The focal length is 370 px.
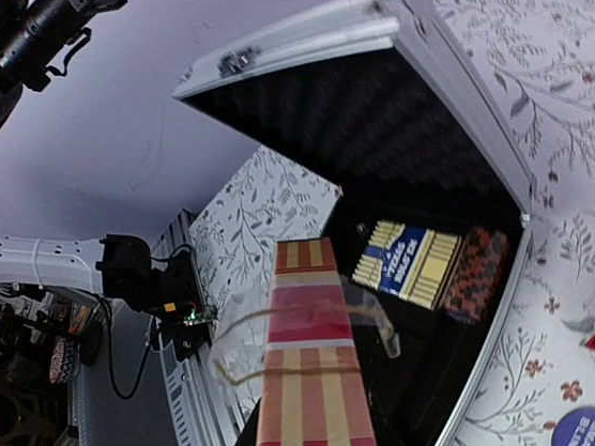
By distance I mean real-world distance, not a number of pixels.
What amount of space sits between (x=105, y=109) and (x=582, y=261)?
68.1 centimetres

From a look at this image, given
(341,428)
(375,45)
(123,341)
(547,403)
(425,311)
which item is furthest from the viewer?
(123,341)

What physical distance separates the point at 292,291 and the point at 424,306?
21.1 cm

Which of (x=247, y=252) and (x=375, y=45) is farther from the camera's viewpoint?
(x=247, y=252)

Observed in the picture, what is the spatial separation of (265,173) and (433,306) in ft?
1.205

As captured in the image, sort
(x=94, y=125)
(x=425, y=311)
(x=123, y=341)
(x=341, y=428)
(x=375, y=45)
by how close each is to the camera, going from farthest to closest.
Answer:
1. (x=123, y=341)
2. (x=94, y=125)
3. (x=425, y=311)
4. (x=375, y=45)
5. (x=341, y=428)

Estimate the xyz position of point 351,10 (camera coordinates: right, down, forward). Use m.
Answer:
(0.020, -0.083, 0.125)

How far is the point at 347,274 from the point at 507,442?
0.212 metres

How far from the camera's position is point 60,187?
1.937 feet

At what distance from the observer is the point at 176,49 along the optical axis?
541mm

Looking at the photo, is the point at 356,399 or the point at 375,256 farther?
the point at 375,256

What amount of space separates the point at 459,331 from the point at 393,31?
0.229 metres

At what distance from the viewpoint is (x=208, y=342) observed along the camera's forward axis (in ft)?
1.541

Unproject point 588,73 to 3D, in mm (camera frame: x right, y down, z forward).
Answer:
(305, -160, 278)

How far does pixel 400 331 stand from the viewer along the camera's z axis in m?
0.289

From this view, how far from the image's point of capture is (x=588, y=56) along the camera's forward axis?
0.929 feet

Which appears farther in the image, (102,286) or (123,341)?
(123,341)

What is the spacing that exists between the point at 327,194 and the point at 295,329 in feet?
1.238

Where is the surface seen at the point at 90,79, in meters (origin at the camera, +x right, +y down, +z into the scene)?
(-0.348, -0.238, 0.512)

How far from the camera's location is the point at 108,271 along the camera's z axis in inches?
17.03

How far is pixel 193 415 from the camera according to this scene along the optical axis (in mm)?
419

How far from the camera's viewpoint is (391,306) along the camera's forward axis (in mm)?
306

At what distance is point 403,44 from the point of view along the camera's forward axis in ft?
0.378
